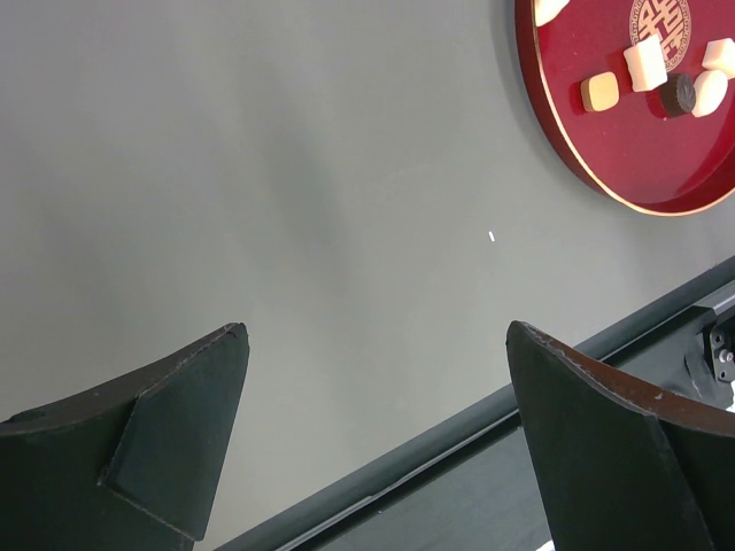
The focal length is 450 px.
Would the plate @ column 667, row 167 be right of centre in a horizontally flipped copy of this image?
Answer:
No
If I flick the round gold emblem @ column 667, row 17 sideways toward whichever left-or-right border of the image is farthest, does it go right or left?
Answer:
Left
